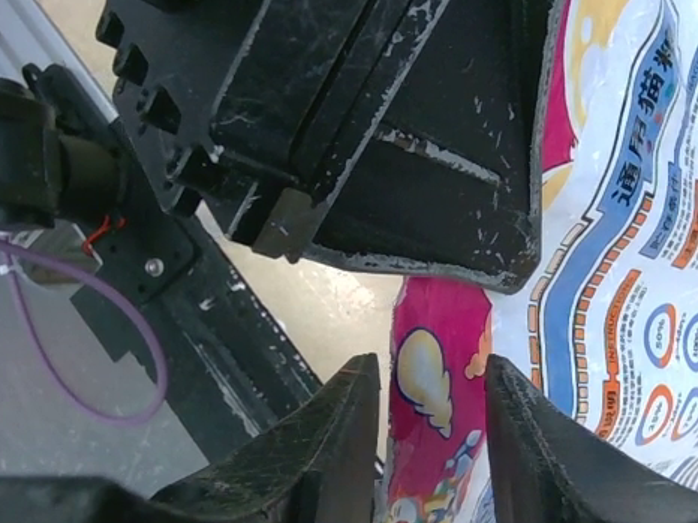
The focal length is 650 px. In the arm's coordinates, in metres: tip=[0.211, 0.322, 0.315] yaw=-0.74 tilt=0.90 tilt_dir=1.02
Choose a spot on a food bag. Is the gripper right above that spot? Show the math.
Food bag: at (631, 327)
Where the gripper would land: (438, 400)
Gap right in the image ≈ 0.050 m
Gap up in the image ≈ 0.019 m
Image right, in the arm's axes = (cos(yaw), sin(yaw)) = (cos(-0.74), sin(-0.74)) = (0.738, -0.674)
Image up, in the arm's axes = (-sin(yaw), cos(yaw)) = (0.674, 0.738)
Move = gap right × image right + gap up × image up = 0.050 × (0.738, -0.674) + 0.019 × (0.674, 0.738) = (0.050, -0.020) m
Target = tip + move = (0.211, 0.322) + (0.050, -0.020) = (0.261, 0.302) m
Length of the move = √(0.050² + (-0.020)²) = 0.054 m
Lined up (within 0.02 m)? 0.054 ≥ 0.02, so no
